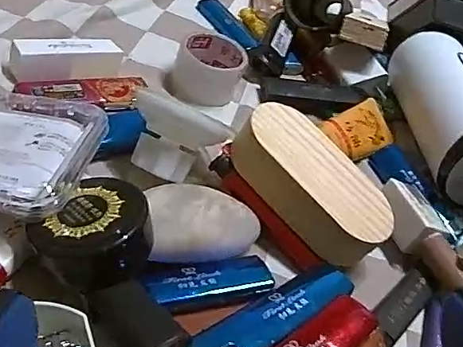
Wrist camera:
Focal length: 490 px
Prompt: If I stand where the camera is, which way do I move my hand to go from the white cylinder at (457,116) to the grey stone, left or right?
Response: left

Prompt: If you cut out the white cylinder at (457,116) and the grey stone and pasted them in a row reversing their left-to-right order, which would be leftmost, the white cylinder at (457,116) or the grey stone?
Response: the white cylinder

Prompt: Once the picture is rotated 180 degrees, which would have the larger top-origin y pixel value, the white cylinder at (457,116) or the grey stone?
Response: the white cylinder

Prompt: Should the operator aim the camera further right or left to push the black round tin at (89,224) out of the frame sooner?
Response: right

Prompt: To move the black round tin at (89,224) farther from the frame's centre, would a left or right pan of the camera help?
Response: right

